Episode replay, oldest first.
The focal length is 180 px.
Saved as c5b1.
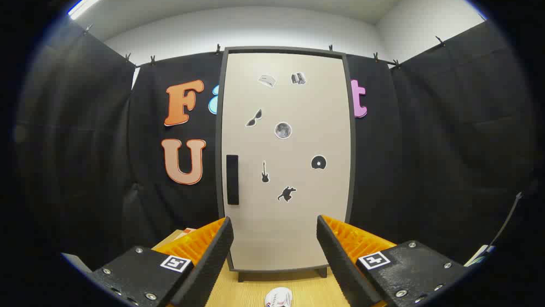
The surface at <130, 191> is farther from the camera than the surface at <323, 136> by 482 millimetres.
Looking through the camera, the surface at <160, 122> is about 1002 millimetres away.
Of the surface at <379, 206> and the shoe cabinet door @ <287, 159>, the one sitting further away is the surface at <379, 206>.
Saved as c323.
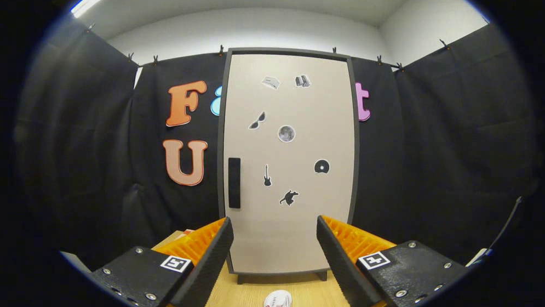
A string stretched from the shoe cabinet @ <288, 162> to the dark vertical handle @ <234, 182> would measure 150 millimetres.
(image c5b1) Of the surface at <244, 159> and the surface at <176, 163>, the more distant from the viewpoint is the surface at <176, 163>.
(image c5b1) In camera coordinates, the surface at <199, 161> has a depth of 1013 millimetres.
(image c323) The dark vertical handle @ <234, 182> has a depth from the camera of 438 millimetres.
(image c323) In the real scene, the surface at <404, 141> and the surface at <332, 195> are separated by 961 millimetres, point to point.
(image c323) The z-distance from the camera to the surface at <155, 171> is 1012 millimetres.
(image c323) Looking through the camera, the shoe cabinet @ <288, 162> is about 461 millimetres away.
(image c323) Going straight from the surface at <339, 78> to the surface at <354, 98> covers 82 millimetres.
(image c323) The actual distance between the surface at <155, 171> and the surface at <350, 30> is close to 2207 millimetres.
